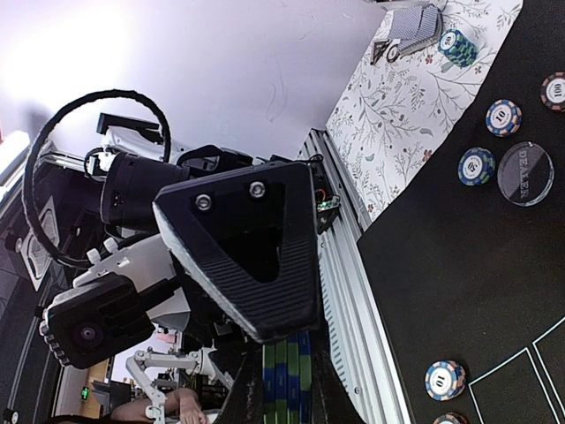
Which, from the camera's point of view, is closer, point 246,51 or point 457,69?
point 457,69

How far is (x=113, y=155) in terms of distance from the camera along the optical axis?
0.35 m

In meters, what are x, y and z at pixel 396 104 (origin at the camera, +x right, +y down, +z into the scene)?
(0.182, -0.171, 0.443)

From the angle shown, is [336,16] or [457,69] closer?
[457,69]

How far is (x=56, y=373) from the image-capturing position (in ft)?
10.88

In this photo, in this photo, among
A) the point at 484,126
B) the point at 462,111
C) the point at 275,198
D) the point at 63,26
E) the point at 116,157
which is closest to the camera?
the point at 275,198

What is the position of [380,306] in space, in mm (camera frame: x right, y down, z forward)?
(126, 125, 364)

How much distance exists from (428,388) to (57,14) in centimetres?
96.9

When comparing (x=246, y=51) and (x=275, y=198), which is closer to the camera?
(x=275, y=198)

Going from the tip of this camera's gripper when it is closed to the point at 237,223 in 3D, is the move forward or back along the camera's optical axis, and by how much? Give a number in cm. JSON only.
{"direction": "forward", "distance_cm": 2.1}

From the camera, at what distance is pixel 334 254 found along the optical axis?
0.52 metres

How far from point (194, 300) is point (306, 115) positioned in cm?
68.1

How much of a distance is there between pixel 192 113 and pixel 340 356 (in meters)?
0.64

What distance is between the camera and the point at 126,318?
0.13 meters

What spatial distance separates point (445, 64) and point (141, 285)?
436mm

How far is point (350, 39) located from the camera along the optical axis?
0.61 meters

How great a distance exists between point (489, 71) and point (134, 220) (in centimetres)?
38.8

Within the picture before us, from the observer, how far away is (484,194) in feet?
0.85

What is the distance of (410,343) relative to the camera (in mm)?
303

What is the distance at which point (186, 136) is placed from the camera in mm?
755

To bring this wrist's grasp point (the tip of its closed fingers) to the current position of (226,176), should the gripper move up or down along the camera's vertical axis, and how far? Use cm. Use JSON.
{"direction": "up", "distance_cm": 6.6}

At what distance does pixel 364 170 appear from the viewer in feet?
1.62

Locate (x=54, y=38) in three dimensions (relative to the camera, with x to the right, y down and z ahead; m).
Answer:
(-0.567, -0.424, 0.506)

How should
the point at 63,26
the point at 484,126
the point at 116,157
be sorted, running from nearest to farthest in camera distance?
1. the point at 116,157
2. the point at 484,126
3. the point at 63,26

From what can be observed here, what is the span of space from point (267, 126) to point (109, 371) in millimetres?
3425

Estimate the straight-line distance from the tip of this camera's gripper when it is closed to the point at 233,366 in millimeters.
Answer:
51

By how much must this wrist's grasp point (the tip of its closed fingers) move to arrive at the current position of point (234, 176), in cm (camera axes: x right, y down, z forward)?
(-2.1, -6.6, 2.6)
